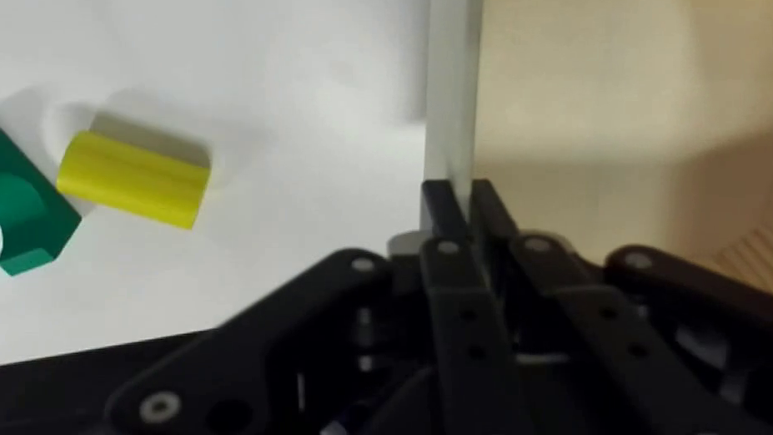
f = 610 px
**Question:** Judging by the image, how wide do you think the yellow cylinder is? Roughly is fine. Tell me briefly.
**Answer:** 3 cm wide.

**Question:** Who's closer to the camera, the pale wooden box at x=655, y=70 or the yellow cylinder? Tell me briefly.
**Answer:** The pale wooden box is closest.

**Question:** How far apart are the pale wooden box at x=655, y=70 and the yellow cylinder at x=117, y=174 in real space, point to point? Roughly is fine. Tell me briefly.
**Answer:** Close to 21 cm.

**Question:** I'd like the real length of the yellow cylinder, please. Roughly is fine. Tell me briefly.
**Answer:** Around 6 cm long.

